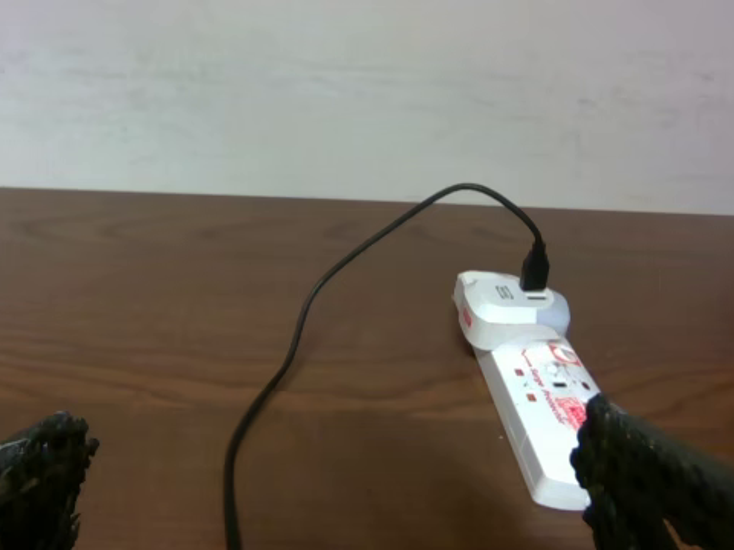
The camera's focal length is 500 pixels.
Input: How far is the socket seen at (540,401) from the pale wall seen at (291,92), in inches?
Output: 16.4
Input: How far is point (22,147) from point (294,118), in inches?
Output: 13.1
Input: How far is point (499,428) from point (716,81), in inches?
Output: 20.0
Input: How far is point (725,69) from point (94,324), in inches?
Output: 27.3
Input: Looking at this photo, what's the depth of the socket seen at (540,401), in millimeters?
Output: 311
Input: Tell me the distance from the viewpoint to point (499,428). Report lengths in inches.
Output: 12.6
